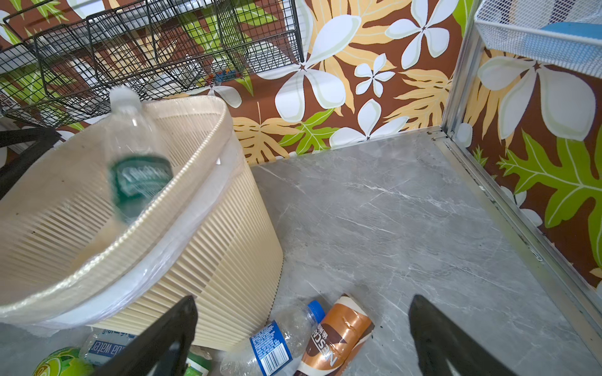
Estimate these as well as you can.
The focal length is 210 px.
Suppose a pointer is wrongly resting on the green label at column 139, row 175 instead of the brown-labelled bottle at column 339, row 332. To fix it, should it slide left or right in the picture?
Right.
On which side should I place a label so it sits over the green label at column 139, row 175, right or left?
Left.
